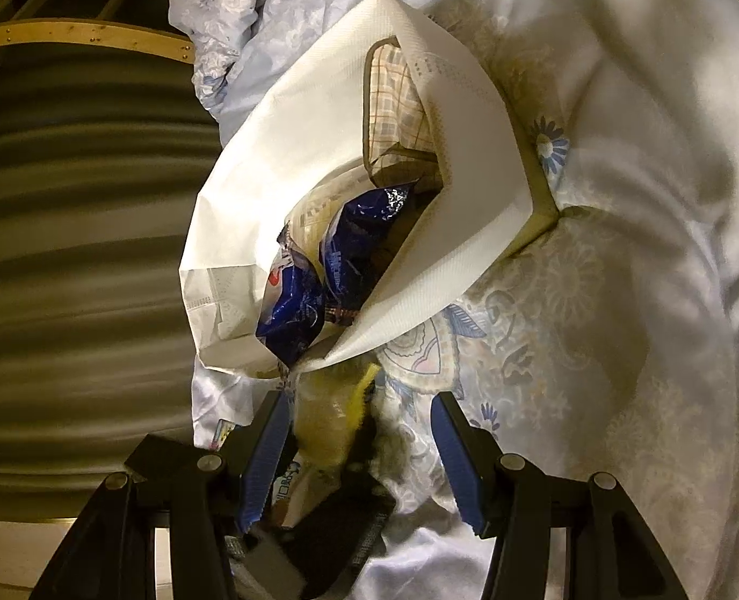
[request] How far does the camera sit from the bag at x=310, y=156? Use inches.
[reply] about 8.5 inches
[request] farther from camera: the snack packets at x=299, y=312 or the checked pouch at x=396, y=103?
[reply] the snack packets
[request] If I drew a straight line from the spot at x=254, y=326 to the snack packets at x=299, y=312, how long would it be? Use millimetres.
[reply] about 219 millimetres
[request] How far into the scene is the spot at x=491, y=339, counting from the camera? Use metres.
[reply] about 0.144 metres
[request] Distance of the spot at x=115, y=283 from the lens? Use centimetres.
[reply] about 84.9 centimetres
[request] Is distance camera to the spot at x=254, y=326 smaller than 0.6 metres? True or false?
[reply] true
